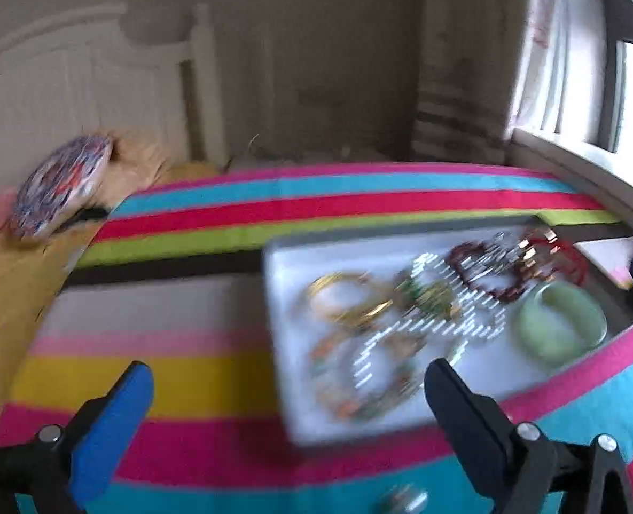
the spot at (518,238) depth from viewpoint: 12.1 inches
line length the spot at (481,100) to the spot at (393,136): 17.8 inches
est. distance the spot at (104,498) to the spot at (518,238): 16.1 inches
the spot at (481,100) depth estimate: 28.9 inches
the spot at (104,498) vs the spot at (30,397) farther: the spot at (30,397)
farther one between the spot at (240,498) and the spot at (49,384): the spot at (49,384)
